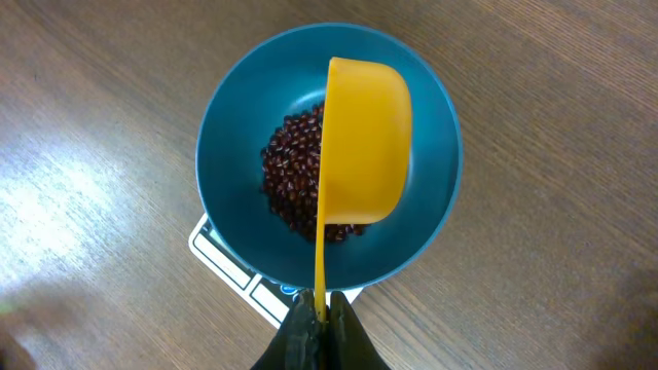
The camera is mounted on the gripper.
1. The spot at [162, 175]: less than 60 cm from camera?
yes
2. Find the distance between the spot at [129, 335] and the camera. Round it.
about 34 cm
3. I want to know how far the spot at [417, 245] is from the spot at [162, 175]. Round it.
about 27 cm
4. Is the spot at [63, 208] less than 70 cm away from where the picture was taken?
yes
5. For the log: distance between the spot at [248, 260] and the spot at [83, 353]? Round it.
about 27 cm
